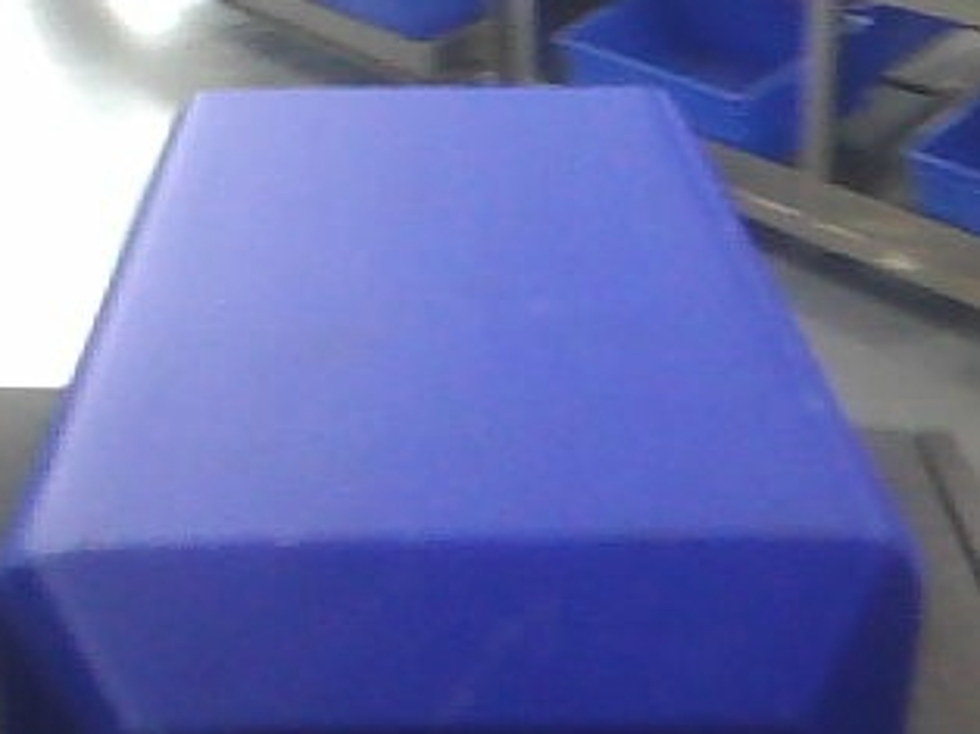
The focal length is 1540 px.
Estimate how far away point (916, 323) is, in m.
2.193
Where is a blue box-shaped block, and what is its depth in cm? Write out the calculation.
Pixel: (460, 560)
Endpoints: (4, 543), (909, 543)
Apparent span = 909 - 4 = 905 px
Physical span ≈ 4.2 cm
Distance from the camera = focal length · physical span / apparent span = 1540 · 4.2 / 905 = 7.1 cm
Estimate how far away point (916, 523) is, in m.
0.095
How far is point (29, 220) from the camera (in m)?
2.613
